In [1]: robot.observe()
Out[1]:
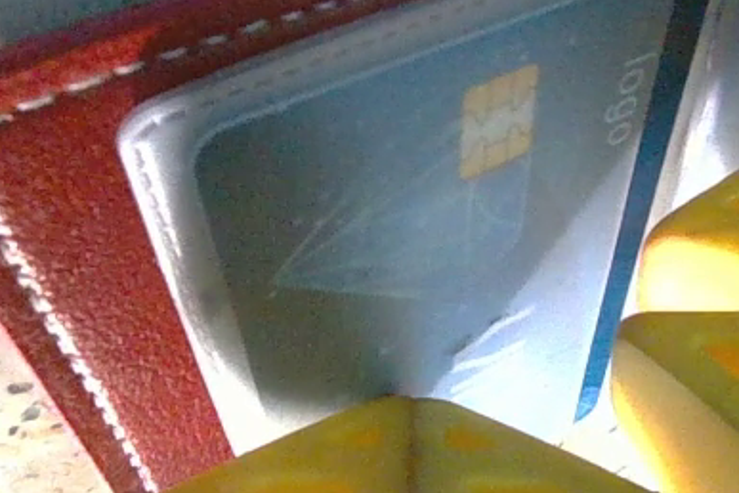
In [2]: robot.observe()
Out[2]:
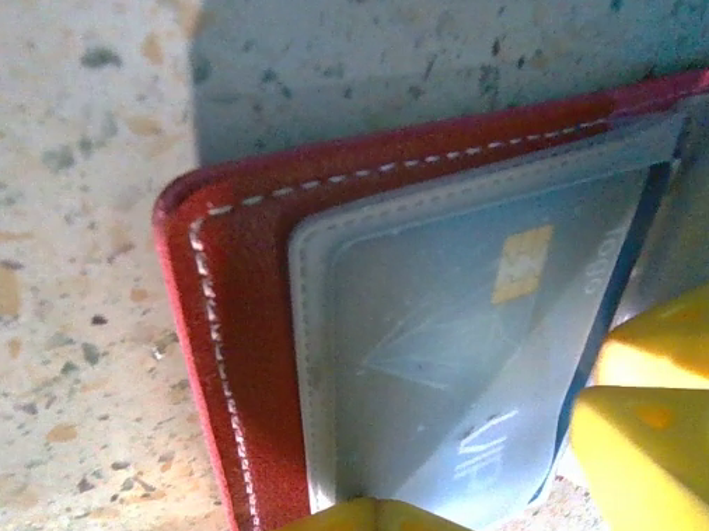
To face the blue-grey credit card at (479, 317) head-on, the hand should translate 1.4 cm to the right and 4.0 cm up.
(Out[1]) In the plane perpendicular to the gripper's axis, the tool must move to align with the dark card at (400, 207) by 0.1 cm to the left and 3.7 cm up.
